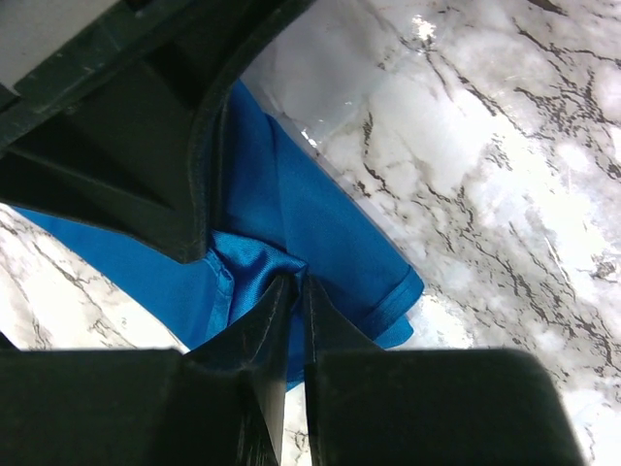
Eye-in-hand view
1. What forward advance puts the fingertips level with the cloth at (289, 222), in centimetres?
1.2 cm.
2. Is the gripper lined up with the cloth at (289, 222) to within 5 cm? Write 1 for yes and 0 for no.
1
